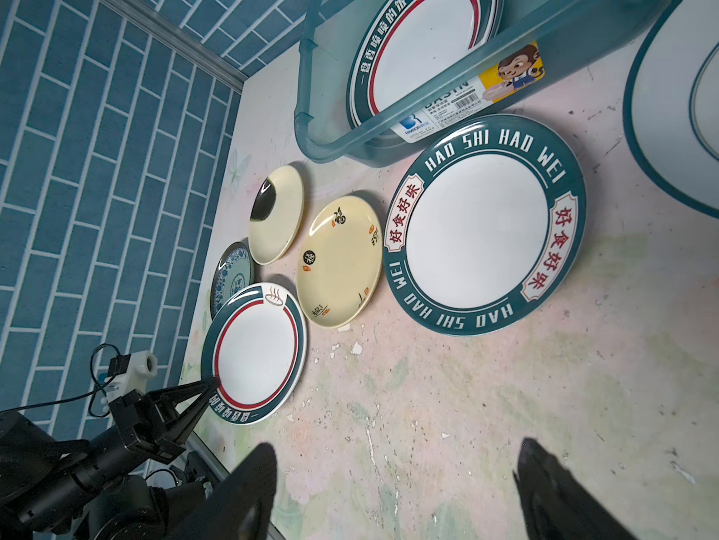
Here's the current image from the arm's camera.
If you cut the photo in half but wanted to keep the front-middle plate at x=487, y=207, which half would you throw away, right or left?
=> left
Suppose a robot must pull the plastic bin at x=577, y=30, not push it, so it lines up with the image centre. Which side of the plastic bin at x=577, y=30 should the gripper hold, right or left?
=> left
